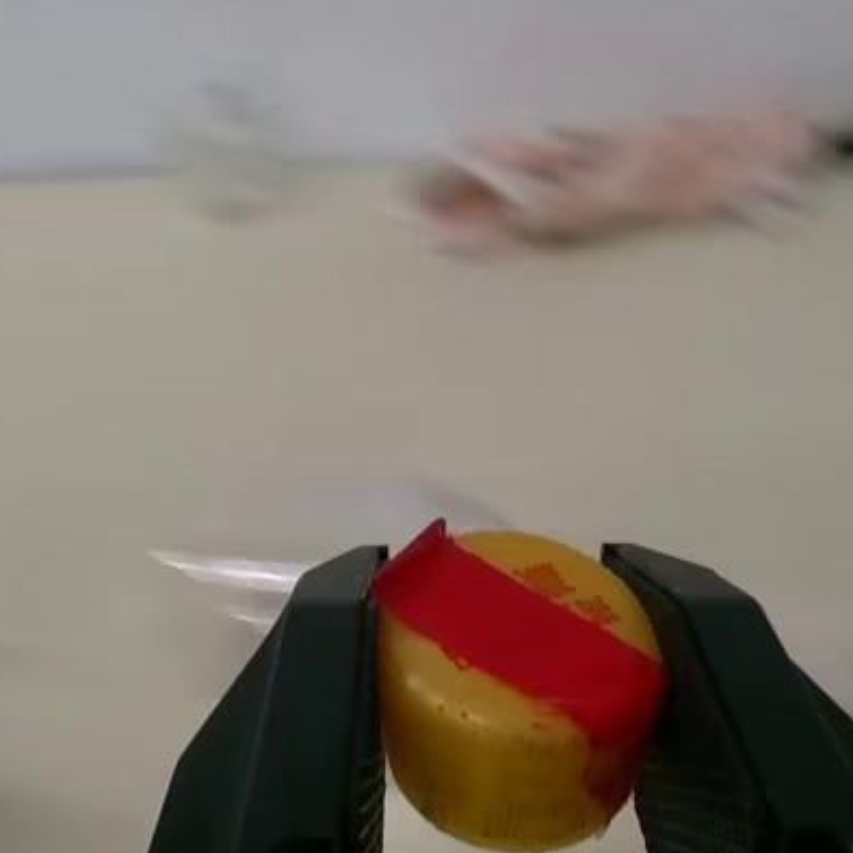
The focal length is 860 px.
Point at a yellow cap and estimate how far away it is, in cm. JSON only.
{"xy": [509, 698], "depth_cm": 7.0}
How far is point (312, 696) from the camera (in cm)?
6.6
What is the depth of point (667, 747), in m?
0.075
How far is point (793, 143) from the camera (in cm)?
49.1
